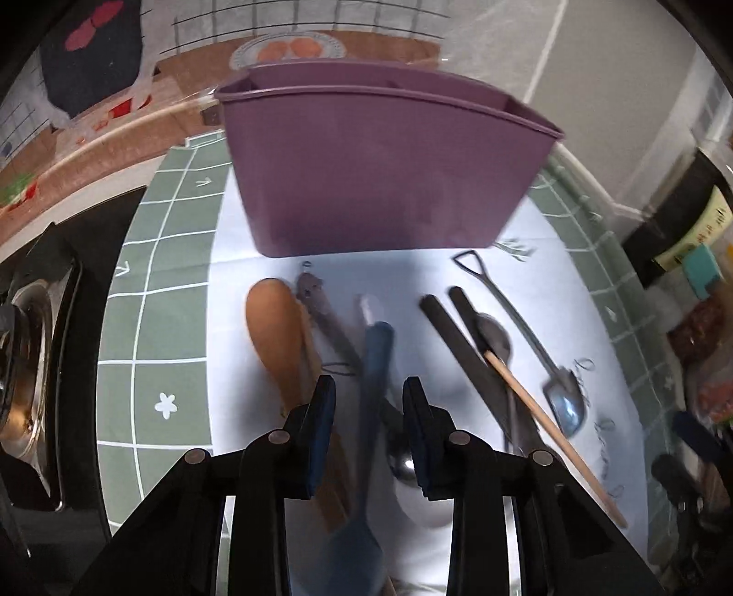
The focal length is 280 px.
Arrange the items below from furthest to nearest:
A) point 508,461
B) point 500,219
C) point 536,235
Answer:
point 536,235, point 500,219, point 508,461

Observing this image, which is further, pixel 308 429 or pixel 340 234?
pixel 340 234

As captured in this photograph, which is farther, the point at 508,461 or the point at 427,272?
the point at 427,272

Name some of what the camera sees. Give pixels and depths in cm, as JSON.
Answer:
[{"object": "blue spoon", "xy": [373, 367], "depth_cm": 14.2}, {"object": "wooden spoon", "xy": [272, 329], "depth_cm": 14.0}, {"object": "utensil caddy", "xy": [385, 169], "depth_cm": 12.6}]

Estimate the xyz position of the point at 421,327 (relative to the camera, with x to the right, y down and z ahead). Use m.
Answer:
(0.031, 0.010, 0.160)

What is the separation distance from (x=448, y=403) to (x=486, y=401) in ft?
0.077

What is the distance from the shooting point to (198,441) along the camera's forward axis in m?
0.113

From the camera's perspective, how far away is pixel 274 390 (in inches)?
5.26

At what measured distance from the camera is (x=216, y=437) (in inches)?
4.58

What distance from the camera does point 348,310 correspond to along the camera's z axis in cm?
16.0

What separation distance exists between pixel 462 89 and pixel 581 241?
0.197m

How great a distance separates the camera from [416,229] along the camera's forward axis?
17.0 centimetres

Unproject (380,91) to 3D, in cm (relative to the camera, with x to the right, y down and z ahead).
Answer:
(0.5, -8.7, 8.8)

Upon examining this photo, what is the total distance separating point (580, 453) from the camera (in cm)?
12.8

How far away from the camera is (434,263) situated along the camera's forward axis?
0.604ft

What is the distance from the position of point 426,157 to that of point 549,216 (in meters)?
0.203

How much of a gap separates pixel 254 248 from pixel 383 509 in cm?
17.0

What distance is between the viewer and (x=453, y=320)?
0.539 ft
